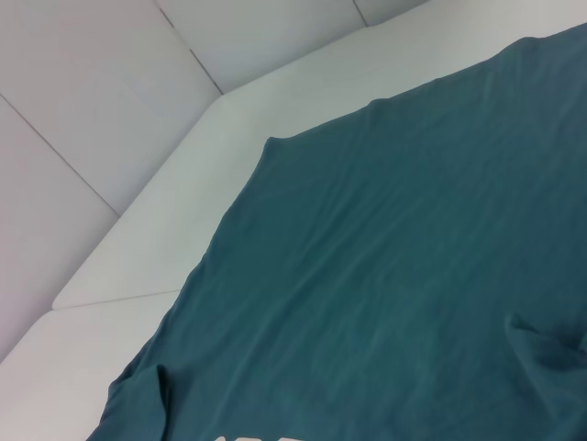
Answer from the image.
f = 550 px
[request] Looking at this photo, what's the depth of the surface at (93,227) (cm)?
[reply] Roughly 100.6 centimetres.
[request] Looking at this photo, what's the depth of the surface at (94,107) (cm)?
[reply] Roughly 103.5 centimetres.
[request] Looking at this photo, what's the depth of the surface at (435,126) (cm)?
[reply] Roughly 59.3 centimetres.
[request] Looking at this photo, what's the depth of the surface at (110,105) (cm)?
[reply] Roughly 106.1 centimetres.
[request] Looking at this photo, what's the depth of the surface at (162,199) (cm)?
[reply] Roughly 96.2 centimetres.
[request] Looking at this photo, what's the depth of the surface at (404,277) (cm)?
[reply] Roughly 44.1 centimetres.
